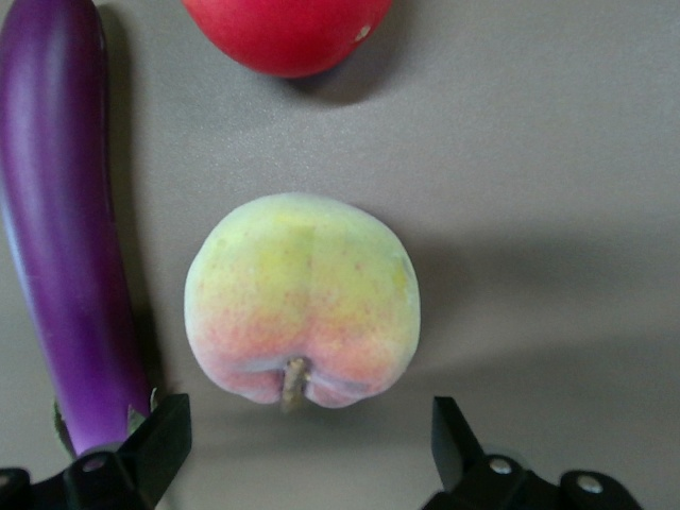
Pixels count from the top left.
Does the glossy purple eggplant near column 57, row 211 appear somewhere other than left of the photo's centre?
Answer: no
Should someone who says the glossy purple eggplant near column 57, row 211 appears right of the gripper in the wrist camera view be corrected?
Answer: yes
